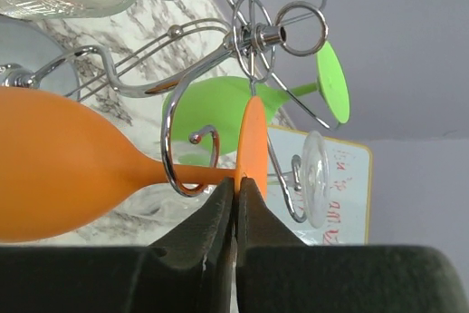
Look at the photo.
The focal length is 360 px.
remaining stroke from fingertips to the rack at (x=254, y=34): 117 millimetres
